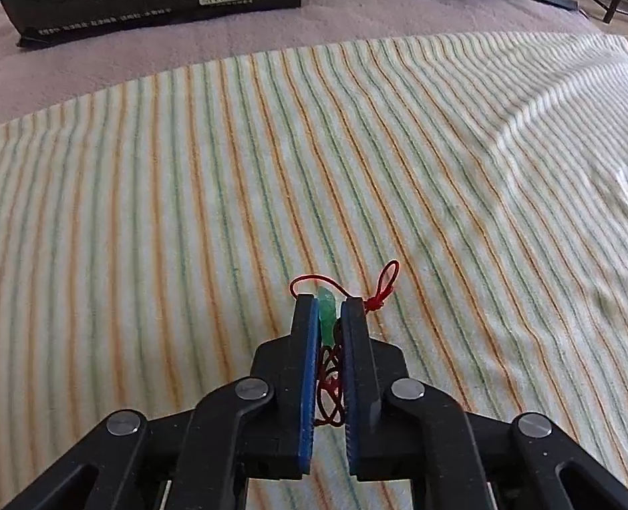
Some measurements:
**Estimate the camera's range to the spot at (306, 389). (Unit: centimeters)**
8.4

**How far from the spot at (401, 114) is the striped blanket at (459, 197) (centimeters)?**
5.8

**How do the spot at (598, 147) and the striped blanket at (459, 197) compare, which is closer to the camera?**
striped blanket at (459, 197)

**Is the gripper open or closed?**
The gripper is nearly closed, with its jaws pinching something between them.

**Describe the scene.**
A black gripper with blue-lined jaws holds a dark red cord with a small green piece. Below it is a pale cloth with orange and green stripes, lying beside a plain pinkish-purple surface. Part of a black object shows at the top left.

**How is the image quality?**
The image is evenly lit and clear enough to make out the main things, though fine detail is a little soft.

